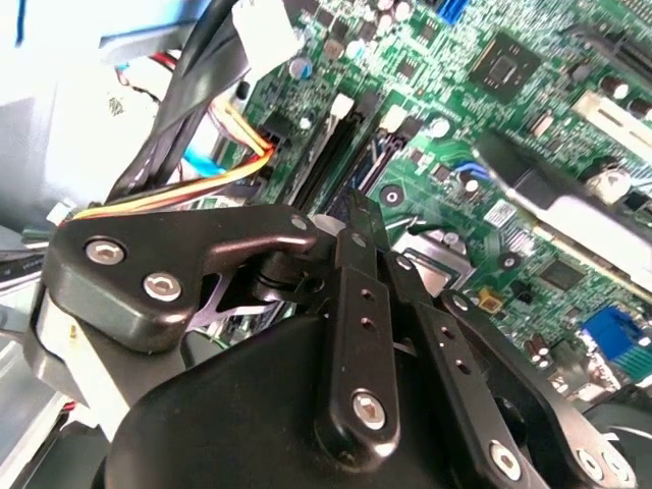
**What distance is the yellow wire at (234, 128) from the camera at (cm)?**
14.3 centimetres.

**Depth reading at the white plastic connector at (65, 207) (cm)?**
22.8 centimetres.

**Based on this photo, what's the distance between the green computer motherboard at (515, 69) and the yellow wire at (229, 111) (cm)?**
11.7 centimetres.

